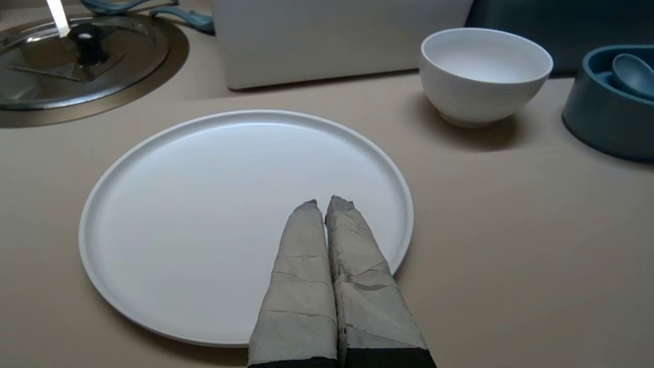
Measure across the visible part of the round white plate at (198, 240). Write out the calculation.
Real span ≈ 24.2 cm
Opposite edges: (98, 290), (380, 150)
Span in the image = √((380 - 98)² + (290 - 150)²) = 315 px
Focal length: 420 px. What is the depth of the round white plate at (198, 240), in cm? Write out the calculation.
Depth = focal length × real span / span in the image = 420 × 24.2 / 315 = 32.3 cm
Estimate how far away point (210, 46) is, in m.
0.548
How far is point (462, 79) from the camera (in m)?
0.352
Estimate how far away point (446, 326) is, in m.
0.261
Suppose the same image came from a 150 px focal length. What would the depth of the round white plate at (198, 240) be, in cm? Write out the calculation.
Depth = focal length × real span / span in the image = 150 × 24.2 / 315 = 11.5 cm
